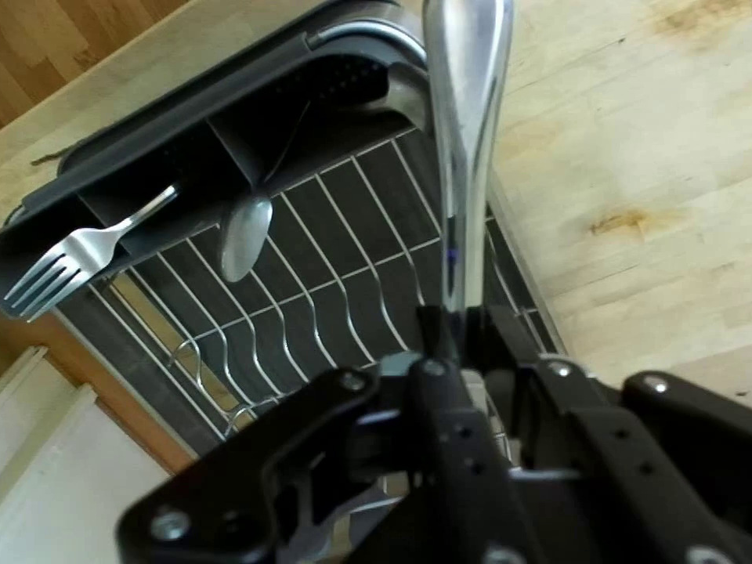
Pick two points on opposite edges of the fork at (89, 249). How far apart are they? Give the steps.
True size: about 14.2 cm
Endpoints: (6, 311), (175, 186)
Size in the image = sqrt((175 - 6)^2 + (311 - 186)^2) = 210 px
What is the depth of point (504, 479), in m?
0.086
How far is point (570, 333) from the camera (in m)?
0.524
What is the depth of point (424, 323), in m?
0.157
